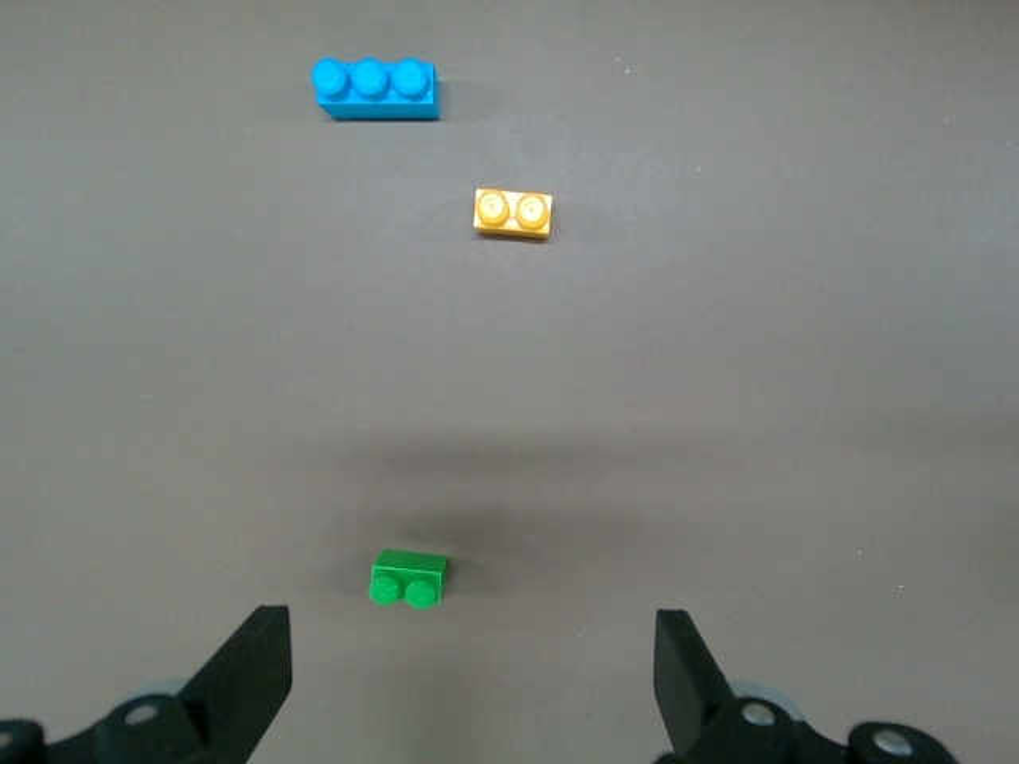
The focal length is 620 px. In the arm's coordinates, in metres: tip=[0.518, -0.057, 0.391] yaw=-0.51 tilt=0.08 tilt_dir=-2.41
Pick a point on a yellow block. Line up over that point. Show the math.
Yellow block: pixel (507, 214)
Going straight down, the gripper lands at: (515, 384)
Offset right in the image ≈ -0.003 m
Offset up in the image ≈ 0.144 m
Image right, in the arm's axes = (cos(yaw), sin(yaw)) = (cos(-0.51), sin(-0.51)) = (0.873, -0.488)
Image up, in the arm's axes = (-sin(yaw), cos(yaw)) = (0.488, 0.873)
Move = offset right · image right + offset up · image up = -0.003 · (0.873, -0.488) + 0.144 · (0.488, 0.873) = (0.068, 0.127) m
New position = tip + move = (0.518, -0.057) + (0.068, 0.127) = (0.586, 0.070) m
Distance to move = √(0.068² + 0.127²) = 0.144 m
Already lined up (within 0.02 m)? 0.144 ≥ 0.02, so no
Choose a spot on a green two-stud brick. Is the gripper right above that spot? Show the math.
Green two-stud brick: pixel (411, 576)
Going straight down, the gripper lands at: (515, 384)
Offset right in the image ≈ -0.093 m
Offset up in the image ≈ -0.164 m
Image right, in the arm's axes = (cos(yaw), sin(yaw)) = (cos(-0.51), sin(-0.51)) = (0.873, -0.488)
Image up, in the arm's axes = (-sin(yaw), cos(yaw)) = (0.488, 0.873)
Move = offset right · image right + offset up · image up = -0.093 · (0.873, -0.488) + (-0.164) · (0.488, 0.873) = (-0.161, -0.098) m
New position = tip + move = (0.518, -0.057) + (-0.161, -0.098) = (0.357, -0.155) m
Distance to move = √((-0.161)² + (-0.098)²) = 0.188 m
Lined up (within 0.02 m)? 0.188 ≥ 0.02, so no
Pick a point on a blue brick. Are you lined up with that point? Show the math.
Blue brick: pixel (366, 88)
Going straight down, the gripper lands at: (515, 384)
Offset right in the image ≈ -0.108 m
Offset up in the image ≈ 0.241 m
Image right, in the arm's axes = (cos(yaw), sin(yaw)) = (cos(-0.51), sin(-0.51)) = (0.873, -0.488)
Image up, in the arm's axes = (-sin(yaw), cos(yaw)) = (0.488, 0.873)
Move = offset right · image right + offset up · image up = -0.108 · (0.873, -0.488) + 0.241 · (0.488, 0.873) = (0.023, 0.263) m
New position = tip + move = (0.518, -0.057) + (0.023, 0.263) = (0.541, 0.206) m
Distance to move = √(0.023² + 0.263²) = 0.264 m
Lined up (within 0.02 m)? 0.264 ≥ 0.02, so no
